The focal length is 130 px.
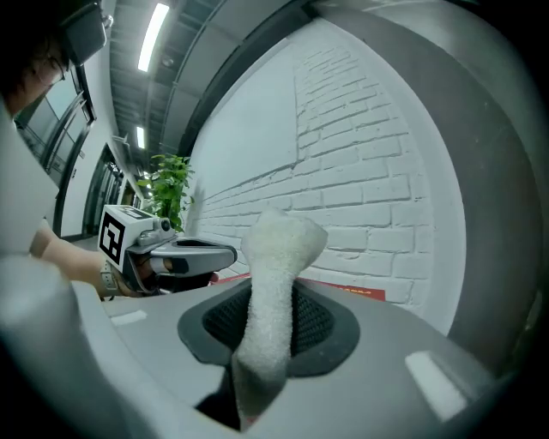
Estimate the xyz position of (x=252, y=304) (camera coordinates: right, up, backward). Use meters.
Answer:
(-0.014, -0.060, -0.077)

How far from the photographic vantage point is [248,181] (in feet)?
2.276

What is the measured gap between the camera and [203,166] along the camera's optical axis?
4.750 ft

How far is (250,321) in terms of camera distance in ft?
0.237

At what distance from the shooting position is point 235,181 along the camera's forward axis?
796 mm

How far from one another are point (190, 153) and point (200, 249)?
396.9 centimetres

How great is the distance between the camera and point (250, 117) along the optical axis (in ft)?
2.710

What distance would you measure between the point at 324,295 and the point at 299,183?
43.4cm

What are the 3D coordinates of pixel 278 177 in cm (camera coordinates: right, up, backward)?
(1.9, 16.2, -54.0)

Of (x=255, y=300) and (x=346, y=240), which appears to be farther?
(x=346, y=240)

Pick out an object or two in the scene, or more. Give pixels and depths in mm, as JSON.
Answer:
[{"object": "white cloth", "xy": [276, 274], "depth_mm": 81}]

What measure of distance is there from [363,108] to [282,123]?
377 millimetres

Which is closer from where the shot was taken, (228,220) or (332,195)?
(332,195)

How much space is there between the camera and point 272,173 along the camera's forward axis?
569 millimetres

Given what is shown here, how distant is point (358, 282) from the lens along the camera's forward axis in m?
0.284

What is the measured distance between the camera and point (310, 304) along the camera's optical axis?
0.065 metres

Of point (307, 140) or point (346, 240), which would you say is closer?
point (346, 240)

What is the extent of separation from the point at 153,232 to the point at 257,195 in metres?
0.504
